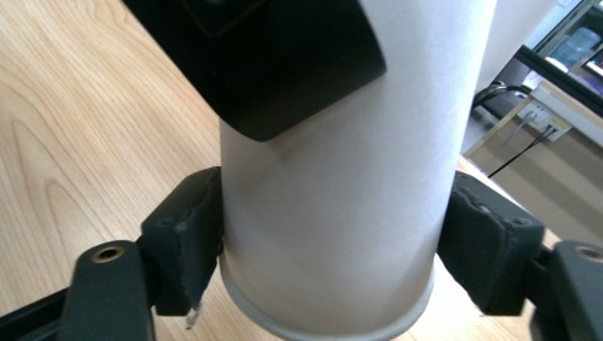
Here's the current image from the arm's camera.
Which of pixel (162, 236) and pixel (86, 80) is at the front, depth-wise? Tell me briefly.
The nearer one is pixel (162, 236).
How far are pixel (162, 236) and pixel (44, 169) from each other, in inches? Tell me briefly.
Around 5.9 inches, point to point.
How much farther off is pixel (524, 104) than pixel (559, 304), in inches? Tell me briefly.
Approximately 46.8 inches.
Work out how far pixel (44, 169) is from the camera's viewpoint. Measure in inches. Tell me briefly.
That's 6.5 inches.
